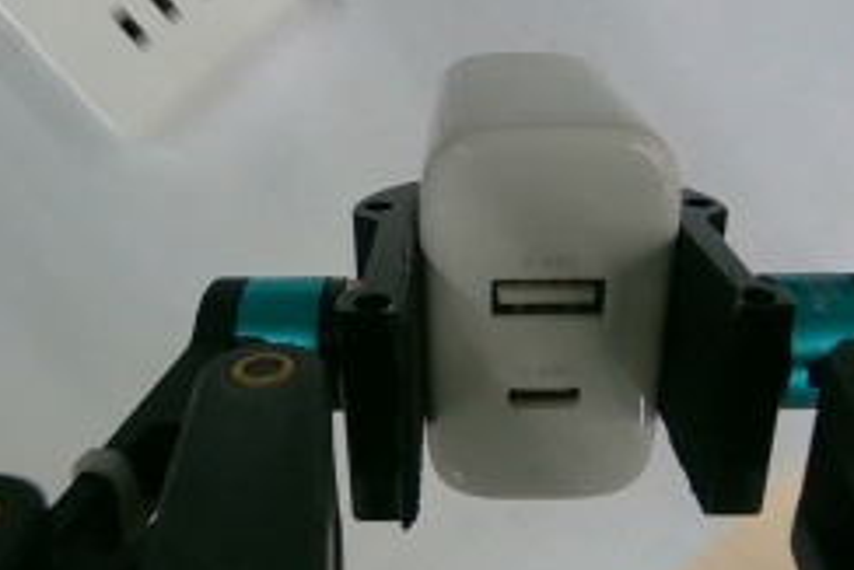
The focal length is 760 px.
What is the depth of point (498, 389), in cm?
10.2
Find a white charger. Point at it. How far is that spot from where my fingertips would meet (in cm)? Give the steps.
Where the fingertips would meet: at (517, 292), depth ≈ 11.2 cm
White charger: at (547, 204), depth ≈ 9.3 cm
Forward = object depth − fingertip depth = 9.3 − 11.2 = -1.9 cm
Right of the fingertips ≈ 0.2 cm
Down from the fingertips ≈ -1.2 cm
Distance = √(forward² + right² + down²) = √((-1.9)² + 0.2² + (-1.2)²) = 2.3 cm
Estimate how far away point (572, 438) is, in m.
0.107
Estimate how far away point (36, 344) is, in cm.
29.3
